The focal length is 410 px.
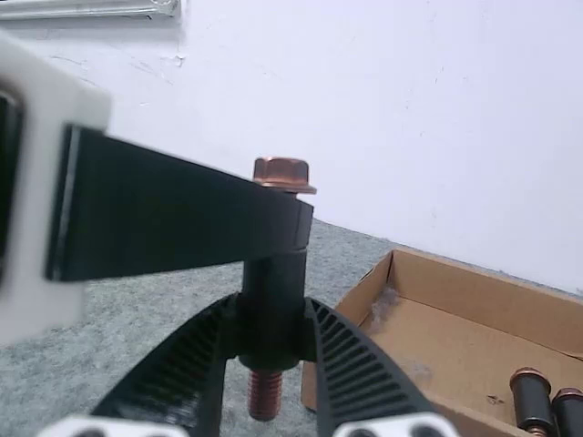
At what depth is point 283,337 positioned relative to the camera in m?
0.12

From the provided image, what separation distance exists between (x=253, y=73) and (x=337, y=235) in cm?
22.9

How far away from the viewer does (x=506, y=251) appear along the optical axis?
430mm

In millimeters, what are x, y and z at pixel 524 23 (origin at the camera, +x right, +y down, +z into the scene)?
(205, -179, 375)

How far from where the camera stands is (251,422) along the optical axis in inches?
8.72

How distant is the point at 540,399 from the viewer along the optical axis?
0.751 feet

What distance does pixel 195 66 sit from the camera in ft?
1.81

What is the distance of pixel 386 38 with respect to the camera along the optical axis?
433mm

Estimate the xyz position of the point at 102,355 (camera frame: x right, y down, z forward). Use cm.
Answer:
(-12.3, 8.5, 25.6)

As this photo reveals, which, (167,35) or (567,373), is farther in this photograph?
(167,35)

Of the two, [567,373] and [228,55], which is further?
[228,55]

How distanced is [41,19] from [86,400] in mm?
682

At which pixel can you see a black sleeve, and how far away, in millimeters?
[271,305], 115 millimeters

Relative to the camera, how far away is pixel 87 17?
0.62 m

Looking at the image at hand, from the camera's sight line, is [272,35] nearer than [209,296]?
No

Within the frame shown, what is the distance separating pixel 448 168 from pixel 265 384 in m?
0.37

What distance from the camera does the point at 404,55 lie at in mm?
429

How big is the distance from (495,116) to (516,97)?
0.077 ft
